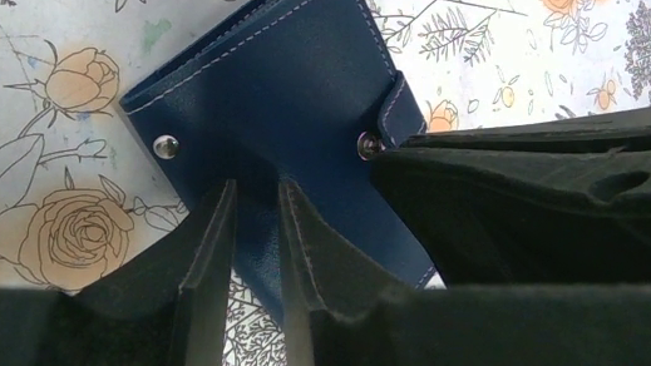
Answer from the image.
Input: Estimate the left/right move needed to align the gripper with the wallet. Give it in cm.
Output: Right: 0.1 cm
Input: Quick one: depth of the wallet?
(a) 15.0 cm (b) 9.8 cm (c) 4.2 cm (d) 6.4 cm
Output: a
